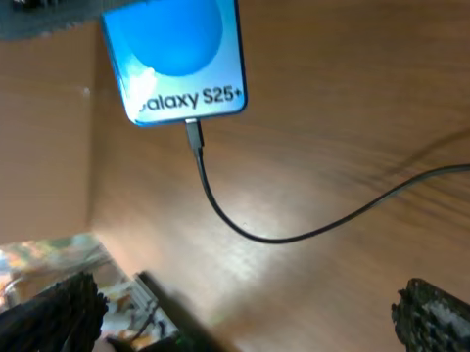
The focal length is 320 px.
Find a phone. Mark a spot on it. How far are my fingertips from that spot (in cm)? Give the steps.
Where the fingertips would meet: at (252, 291), depth ~ 9.5 cm
Phone: at (171, 37), depth ~ 18.2 cm
Ahead = object depth - fingertip depth = 18.2 - 9.5 = 8.7 cm
Right of the fingertips ~ -4.6 cm
Down from the fingertips ~ -11.4 cm
Distance = sqrt(ahead**2 + right**2 + down**2) = sqrt(8.7**2 + (-4.6)**2 + (-11.4)**2) = 15.1 cm
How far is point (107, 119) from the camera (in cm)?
75.8
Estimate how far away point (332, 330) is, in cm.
33.6
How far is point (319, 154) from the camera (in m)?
0.337
